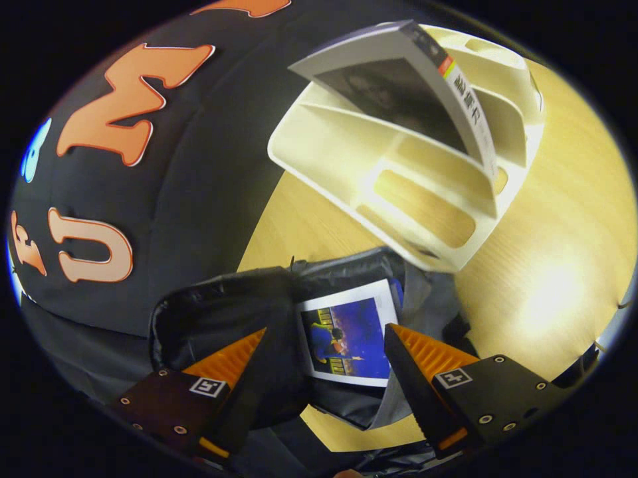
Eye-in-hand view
Does the bookshelf seen at (425, 179) or the spot at (201, 179) sit farther from the camera?
My answer is the spot at (201, 179).
Estimate the camera's range to the spot at (412, 177). Round it.
Depth: 27 cm.
what's the gap in depth from the spot at (472, 245) to the spot at (375, 206)
Round it.
11 cm behind.
